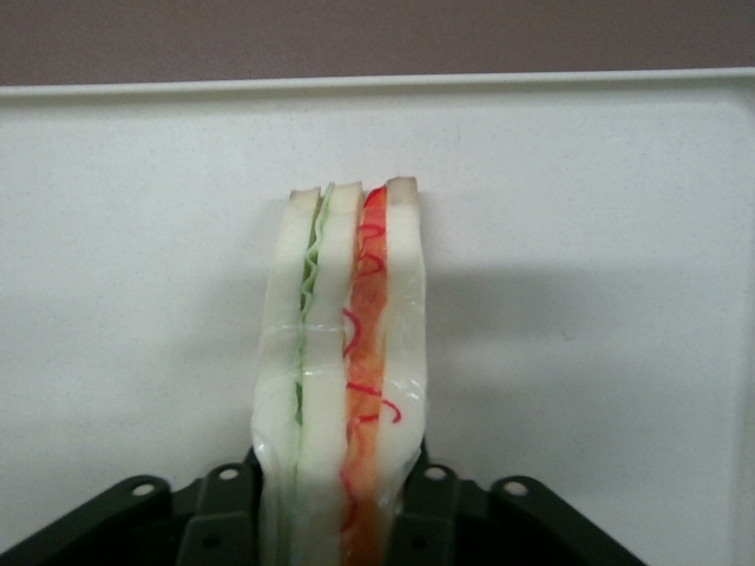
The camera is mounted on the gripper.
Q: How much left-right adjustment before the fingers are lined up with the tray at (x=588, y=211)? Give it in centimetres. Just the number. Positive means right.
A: 10.0
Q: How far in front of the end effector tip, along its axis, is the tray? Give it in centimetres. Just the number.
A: 4.3
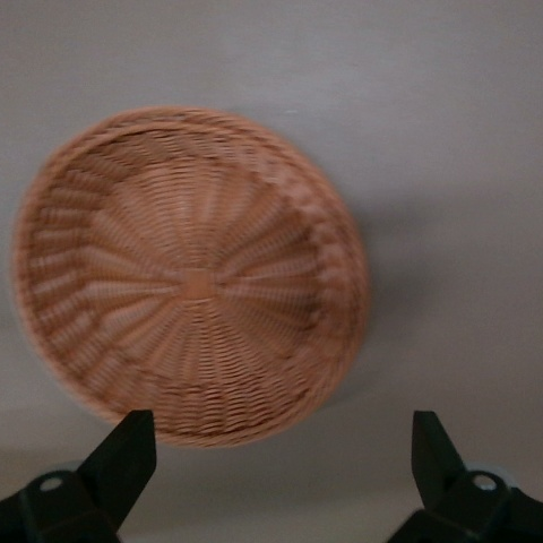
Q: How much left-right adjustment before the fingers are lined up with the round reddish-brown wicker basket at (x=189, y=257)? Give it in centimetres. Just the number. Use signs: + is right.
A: -10.3
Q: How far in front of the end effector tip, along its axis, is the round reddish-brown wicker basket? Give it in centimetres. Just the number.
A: 23.9
